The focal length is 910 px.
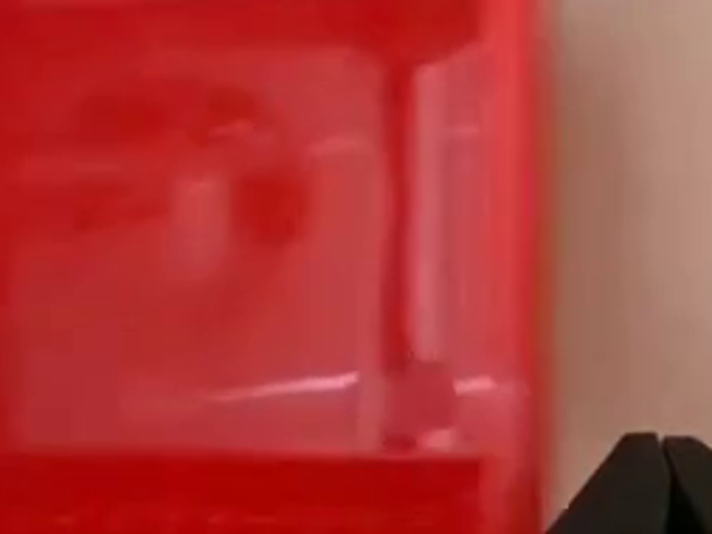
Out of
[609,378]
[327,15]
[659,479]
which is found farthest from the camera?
[327,15]

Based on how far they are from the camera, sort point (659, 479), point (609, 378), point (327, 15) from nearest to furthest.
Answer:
point (659, 479)
point (609, 378)
point (327, 15)

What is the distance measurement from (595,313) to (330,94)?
2.52 inches

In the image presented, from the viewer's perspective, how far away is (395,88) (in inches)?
6.84

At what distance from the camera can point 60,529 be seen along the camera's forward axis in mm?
165

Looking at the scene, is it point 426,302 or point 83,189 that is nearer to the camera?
point 426,302

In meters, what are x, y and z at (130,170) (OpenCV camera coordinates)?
(-0.041, -0.018, 0.190)

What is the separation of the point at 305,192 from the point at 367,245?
16 millimetres

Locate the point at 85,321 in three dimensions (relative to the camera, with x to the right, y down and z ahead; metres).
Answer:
(-0.050, 0.011, 0.190)

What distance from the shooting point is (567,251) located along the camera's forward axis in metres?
0.164

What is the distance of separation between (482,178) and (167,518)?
0.262 ft

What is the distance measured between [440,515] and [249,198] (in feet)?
0.232

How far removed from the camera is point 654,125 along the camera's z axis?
162 mm

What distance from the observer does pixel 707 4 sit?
16.1 centimetres

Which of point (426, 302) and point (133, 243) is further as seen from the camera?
point (133, 243)

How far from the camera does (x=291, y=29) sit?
0.181 m

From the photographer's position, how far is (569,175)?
6.54 inches

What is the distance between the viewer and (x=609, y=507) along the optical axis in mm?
79

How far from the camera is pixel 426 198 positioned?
0.170 metres

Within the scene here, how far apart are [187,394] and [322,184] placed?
47 millimetres

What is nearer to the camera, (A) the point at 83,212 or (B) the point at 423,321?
(B) the point at 423,321

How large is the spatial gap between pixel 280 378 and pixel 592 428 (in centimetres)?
5.9

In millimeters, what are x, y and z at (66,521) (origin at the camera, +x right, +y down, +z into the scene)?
(-49, 44, 171)
